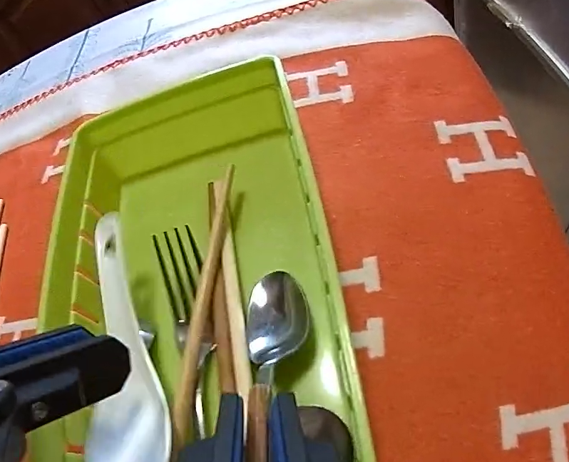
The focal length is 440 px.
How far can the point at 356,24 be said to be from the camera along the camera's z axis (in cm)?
29.5

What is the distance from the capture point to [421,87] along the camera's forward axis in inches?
9.56

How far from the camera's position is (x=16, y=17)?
0.788 m

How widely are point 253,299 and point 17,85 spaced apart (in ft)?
1.423

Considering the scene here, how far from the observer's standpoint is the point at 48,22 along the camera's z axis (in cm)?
82.6

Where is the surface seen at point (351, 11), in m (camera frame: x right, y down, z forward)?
(0.052, -0.169, 0.304)

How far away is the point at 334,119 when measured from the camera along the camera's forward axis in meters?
0.242

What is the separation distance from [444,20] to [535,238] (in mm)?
194

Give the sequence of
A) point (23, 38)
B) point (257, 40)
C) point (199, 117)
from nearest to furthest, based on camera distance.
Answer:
point (199, 117), point (257, 40), point (23, 38)

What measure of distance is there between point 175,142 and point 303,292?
0.383 ft

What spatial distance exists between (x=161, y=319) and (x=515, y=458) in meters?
0.162

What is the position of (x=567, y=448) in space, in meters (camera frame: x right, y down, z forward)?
(0.108, 0.076, 0.123)

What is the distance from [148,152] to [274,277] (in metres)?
0.117

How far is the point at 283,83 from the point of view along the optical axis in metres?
0.194

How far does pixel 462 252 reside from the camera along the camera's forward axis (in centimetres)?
17.9

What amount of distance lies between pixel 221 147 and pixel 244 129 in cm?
1.8

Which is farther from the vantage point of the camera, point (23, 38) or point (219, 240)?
point (23, 38)

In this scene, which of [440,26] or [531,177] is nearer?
[531,177]

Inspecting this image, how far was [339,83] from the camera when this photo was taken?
10.19 inches

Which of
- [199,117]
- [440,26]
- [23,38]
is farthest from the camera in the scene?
[23,38]

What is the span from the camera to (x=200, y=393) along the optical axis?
16.4cm

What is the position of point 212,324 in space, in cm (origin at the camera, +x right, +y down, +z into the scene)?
(-2.9, 3.7, 17.1)

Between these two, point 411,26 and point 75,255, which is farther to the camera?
point 411,26
